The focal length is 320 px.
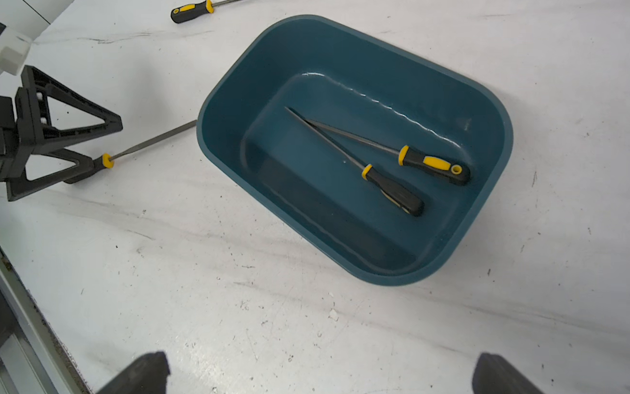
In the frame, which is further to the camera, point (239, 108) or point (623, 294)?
point (239, 108)

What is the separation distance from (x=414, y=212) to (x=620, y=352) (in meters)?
0.160

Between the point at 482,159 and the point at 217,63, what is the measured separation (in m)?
0.331

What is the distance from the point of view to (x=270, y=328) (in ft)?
0.928

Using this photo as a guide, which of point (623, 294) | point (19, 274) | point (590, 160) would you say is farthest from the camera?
point (19, 274)

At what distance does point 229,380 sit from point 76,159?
0.265 m

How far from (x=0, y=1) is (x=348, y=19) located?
21.22 inches

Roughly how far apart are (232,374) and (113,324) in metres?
0.136

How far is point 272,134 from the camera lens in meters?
0.349

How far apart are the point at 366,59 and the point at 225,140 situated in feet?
0.512

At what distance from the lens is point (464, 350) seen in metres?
0.241

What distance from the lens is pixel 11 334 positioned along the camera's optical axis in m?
0.347

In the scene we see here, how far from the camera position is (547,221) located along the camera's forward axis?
255mm

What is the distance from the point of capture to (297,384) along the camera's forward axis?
0.263m

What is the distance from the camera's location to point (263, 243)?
1.022 feet

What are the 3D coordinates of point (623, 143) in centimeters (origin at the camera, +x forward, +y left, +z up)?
(26.0, -25.6, 4.2)

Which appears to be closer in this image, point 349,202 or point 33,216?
point 349,202

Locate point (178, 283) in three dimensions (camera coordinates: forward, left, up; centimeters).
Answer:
(31.9, 13.2, -7.8)

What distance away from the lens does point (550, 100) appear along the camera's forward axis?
0.944 feet

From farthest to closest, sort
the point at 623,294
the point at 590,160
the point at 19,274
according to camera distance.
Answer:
the point at 19,274 → the point at 590,160 → the point at 623,294

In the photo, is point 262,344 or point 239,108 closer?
point 262,344

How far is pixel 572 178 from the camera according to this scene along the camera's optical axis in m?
0.261

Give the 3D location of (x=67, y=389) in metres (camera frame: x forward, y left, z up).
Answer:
(0.310, 0.230, -0.167)
